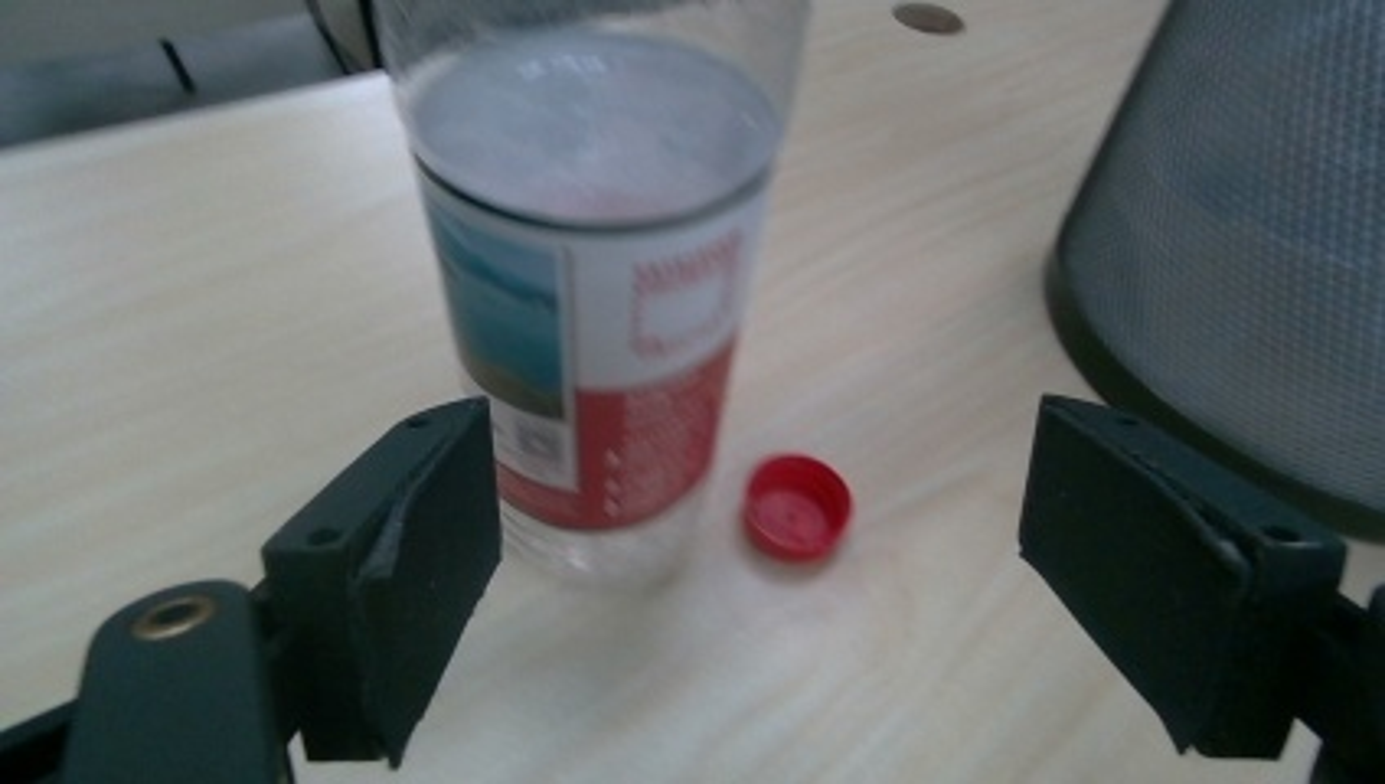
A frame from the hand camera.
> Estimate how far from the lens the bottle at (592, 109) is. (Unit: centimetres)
Approximately 10cm.
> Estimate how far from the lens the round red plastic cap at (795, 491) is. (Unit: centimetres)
Approximately 22cm.
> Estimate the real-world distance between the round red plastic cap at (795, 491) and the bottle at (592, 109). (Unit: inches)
Approximately 6in.
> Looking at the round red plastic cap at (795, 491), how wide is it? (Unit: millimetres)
Approximately 32mm.
